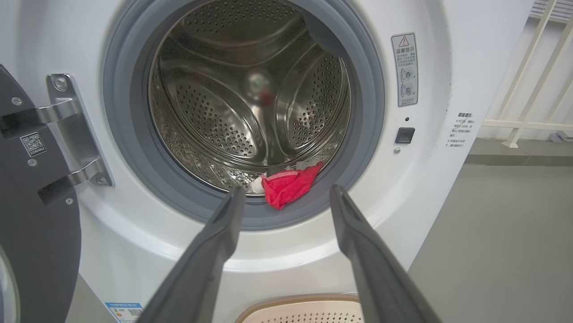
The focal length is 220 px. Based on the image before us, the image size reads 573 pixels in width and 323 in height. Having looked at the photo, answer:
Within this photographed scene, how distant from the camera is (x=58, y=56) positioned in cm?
20.3

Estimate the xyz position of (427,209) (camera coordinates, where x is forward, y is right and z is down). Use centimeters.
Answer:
(33.3, 21.7, 8.2)

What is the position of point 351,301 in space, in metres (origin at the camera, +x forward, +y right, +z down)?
(0.402, 0.120, 0.272)

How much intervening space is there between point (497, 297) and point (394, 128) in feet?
2.063

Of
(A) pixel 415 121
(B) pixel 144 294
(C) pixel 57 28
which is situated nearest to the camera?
(C) pixel 57 28

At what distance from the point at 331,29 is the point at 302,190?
0.233 metres

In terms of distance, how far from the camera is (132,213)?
30.6cm

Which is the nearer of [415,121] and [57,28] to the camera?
[57,28]

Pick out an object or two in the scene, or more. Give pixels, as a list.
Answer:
- washing machine door [36, 233]

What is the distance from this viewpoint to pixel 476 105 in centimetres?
25.6

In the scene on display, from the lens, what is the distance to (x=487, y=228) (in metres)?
0.751

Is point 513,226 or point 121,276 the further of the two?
point 513,226

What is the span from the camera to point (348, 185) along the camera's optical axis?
31.9 cm

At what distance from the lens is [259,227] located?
0.342m

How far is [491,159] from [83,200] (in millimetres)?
1644

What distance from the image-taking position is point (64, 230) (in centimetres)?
22.4

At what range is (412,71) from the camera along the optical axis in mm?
247

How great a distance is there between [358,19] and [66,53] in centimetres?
29.7
